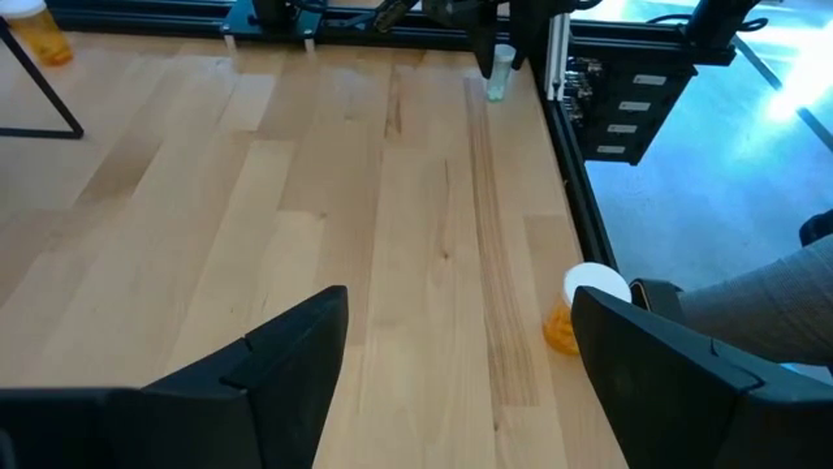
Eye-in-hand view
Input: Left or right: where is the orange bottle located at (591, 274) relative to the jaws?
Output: Right
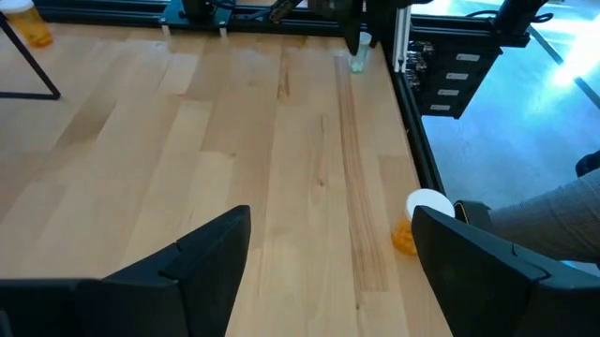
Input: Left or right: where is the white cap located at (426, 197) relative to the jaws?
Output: Right
